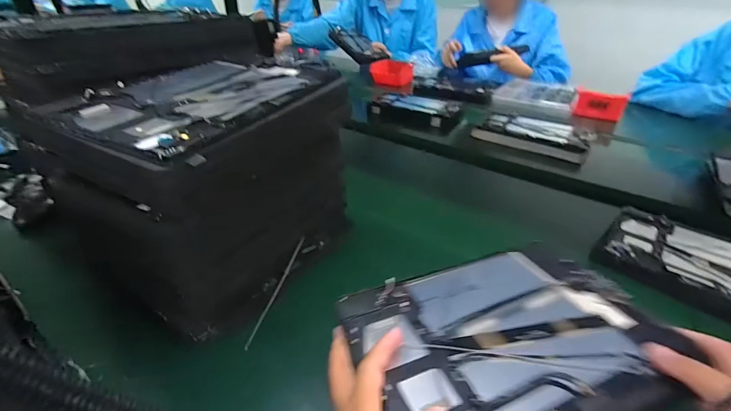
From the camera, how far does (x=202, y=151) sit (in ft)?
0.783

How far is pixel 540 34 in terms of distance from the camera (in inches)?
52.15

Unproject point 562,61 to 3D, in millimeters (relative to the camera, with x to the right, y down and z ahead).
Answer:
(729, -533, 1307)

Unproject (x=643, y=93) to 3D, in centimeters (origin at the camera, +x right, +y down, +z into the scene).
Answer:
(82.0, -33.2, 104.7)

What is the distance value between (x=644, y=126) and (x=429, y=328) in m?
1.173

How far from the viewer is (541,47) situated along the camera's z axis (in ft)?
4.370

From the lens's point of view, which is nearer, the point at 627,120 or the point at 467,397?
the point at 467,397

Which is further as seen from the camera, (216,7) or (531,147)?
(216,7)

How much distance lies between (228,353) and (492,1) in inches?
58.07

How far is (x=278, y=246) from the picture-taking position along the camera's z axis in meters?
0.384

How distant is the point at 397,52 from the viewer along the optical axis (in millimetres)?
1550

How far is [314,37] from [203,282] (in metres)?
1.411

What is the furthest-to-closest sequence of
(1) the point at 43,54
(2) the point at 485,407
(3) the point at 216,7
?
1. (3) the point at 216,7
2. (1) the point at 43,54
3. (2) the point at 485,407

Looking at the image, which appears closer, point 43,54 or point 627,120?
point 43,54

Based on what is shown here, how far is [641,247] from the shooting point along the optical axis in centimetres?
48.5

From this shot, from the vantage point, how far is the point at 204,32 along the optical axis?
1.318 ft

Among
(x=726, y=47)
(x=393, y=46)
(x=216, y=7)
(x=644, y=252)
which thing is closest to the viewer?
(x=644, y=252)

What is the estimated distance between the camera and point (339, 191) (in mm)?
463

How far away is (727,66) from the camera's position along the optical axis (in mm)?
983

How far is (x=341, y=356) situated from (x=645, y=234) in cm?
48.9

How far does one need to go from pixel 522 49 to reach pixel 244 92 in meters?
1.283

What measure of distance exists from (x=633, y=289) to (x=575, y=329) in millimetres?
249

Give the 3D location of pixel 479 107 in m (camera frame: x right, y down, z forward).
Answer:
(0.337, -0.292, 1.045)
